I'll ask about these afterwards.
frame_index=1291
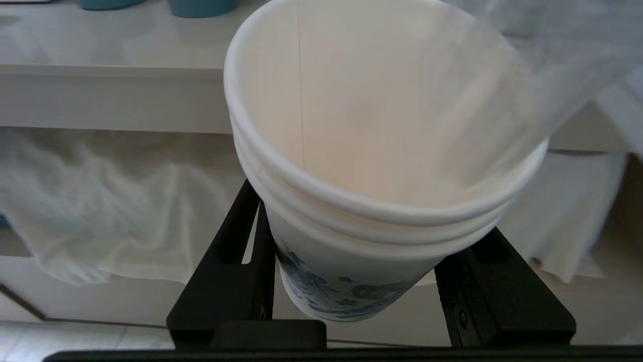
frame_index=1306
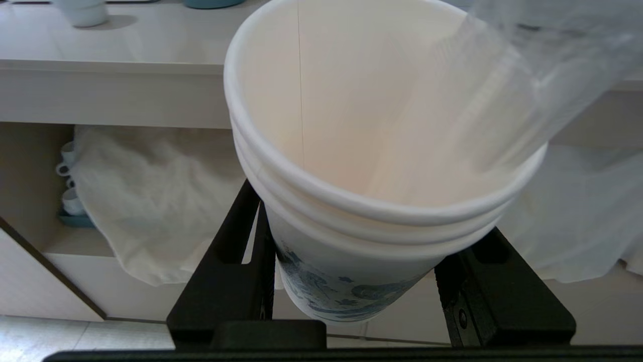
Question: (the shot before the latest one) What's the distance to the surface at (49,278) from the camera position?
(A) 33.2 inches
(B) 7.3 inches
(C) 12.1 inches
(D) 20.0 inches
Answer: A

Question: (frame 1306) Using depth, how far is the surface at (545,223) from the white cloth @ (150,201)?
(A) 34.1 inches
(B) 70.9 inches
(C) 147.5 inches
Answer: A

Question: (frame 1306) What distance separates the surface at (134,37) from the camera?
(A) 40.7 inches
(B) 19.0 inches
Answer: B

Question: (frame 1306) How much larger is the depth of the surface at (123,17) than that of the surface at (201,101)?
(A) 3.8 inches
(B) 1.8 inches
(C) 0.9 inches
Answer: A

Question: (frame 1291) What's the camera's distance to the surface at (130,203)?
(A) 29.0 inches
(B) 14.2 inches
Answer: A

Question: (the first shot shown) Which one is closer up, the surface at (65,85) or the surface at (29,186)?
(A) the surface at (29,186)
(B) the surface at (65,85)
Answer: B

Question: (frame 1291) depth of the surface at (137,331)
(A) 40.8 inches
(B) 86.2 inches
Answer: A

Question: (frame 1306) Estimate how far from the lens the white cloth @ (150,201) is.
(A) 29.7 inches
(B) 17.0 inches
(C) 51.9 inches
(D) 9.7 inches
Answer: A

